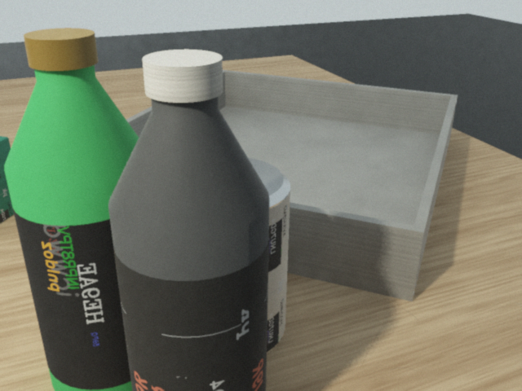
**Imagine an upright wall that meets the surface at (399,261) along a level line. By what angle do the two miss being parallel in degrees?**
0

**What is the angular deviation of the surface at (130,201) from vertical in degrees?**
28

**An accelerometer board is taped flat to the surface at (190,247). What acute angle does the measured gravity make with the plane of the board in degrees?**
0

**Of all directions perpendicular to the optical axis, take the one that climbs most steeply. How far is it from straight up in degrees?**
27

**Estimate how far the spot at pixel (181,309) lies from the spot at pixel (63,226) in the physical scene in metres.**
0.07

